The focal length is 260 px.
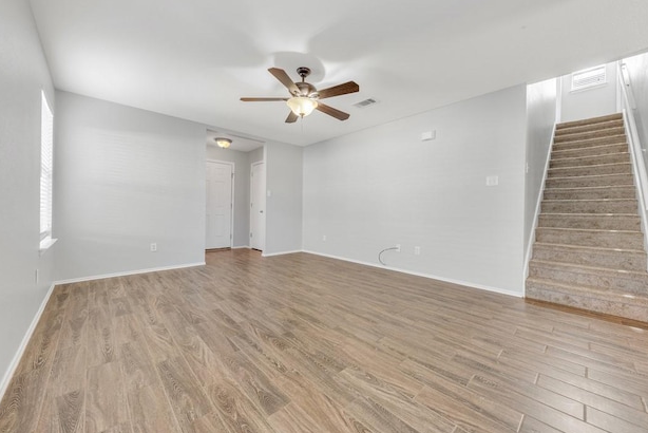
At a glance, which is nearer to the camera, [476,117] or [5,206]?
[5,206]

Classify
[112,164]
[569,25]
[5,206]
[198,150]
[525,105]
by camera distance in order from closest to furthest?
[5,206] → [569,25] → [525,105] → [112,164] → [198,150]

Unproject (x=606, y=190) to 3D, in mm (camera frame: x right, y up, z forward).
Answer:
(3862, 353, 3489)

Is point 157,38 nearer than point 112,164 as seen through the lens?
Yes

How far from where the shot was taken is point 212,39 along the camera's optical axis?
2.37m

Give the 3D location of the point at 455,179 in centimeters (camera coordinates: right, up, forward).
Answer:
(193, 55, 375)

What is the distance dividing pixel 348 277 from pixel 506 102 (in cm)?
319

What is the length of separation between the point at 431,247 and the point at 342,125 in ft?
8.65

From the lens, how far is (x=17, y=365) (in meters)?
1.71

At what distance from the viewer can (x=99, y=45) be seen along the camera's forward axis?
8.15 feet

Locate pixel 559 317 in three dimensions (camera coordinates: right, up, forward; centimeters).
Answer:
(238, -102, 258)

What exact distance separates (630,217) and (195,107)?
5.97 metres

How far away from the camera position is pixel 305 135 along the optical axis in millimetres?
5424

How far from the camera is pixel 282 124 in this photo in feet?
15.3

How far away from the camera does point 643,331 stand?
2280mm

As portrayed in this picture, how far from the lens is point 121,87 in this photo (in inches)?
131

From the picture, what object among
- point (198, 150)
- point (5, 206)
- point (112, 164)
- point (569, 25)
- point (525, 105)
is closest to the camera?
point (5, 206)

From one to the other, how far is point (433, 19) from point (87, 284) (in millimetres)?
4996

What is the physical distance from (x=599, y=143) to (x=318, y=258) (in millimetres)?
5271

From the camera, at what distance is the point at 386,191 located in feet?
15.2

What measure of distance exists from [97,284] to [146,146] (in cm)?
214

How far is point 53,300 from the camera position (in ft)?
9.47

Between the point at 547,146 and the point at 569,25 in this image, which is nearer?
the point at 569,25
